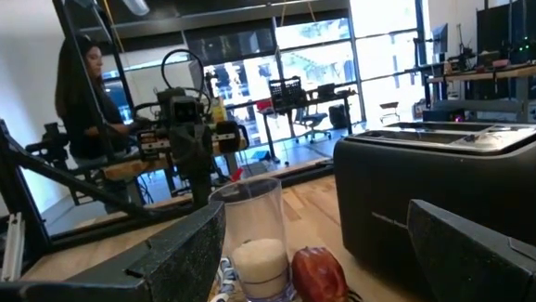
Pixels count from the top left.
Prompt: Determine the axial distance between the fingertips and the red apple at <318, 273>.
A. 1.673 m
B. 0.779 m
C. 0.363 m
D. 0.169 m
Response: D.

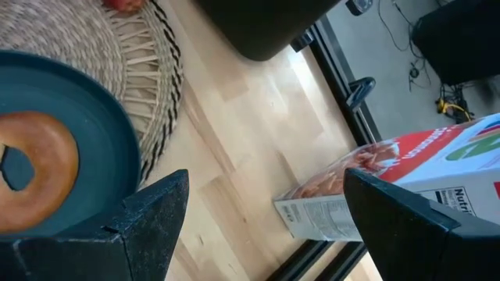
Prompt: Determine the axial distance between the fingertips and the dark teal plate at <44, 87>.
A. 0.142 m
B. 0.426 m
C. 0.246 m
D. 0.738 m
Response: A.

